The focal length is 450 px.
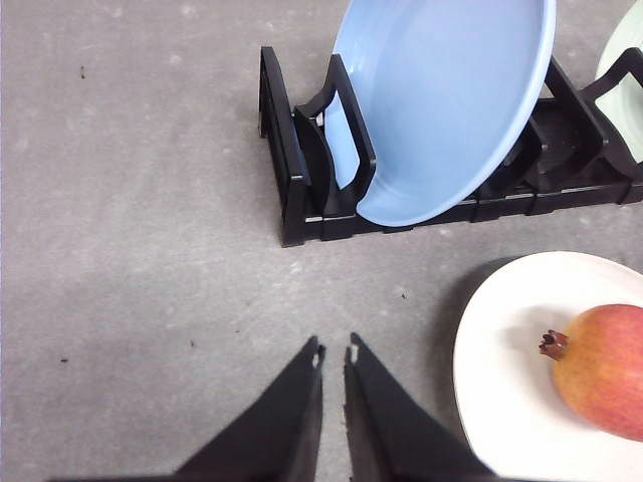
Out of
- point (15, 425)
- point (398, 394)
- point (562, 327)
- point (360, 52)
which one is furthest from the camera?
point (360, 52)

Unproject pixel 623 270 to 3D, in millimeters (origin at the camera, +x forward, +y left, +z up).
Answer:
(342, -215, -23)

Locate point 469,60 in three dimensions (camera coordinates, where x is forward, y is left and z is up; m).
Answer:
(0.276, -0.081, 0.108)

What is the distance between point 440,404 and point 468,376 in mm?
26

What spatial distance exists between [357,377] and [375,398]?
0.40 inches

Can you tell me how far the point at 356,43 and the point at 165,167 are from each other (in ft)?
0.58

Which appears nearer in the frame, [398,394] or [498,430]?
[398,394]

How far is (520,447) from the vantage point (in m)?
0.28

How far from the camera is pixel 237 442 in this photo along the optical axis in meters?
0.08

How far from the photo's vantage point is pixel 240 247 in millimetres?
330

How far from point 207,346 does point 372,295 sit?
117 mm

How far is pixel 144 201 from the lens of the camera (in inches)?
13.24

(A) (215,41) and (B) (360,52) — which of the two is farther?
(A) (215,41)

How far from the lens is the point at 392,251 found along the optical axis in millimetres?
348

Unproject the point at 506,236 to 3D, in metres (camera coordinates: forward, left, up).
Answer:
(0.372, -0.140, 0.003)

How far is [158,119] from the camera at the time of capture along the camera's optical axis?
1.240 feet

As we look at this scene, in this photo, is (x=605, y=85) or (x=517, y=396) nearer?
(x=517, y=396)

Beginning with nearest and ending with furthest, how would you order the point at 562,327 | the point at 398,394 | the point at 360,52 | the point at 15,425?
the point at 398,394 → the point at 15,425 → the point at 562,327 → the point at 360,52

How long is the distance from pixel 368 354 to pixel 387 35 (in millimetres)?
300

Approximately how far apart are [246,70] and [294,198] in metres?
0.20

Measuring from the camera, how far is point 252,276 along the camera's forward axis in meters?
0.32

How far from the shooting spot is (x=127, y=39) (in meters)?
0.42

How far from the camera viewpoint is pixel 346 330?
1.014ft
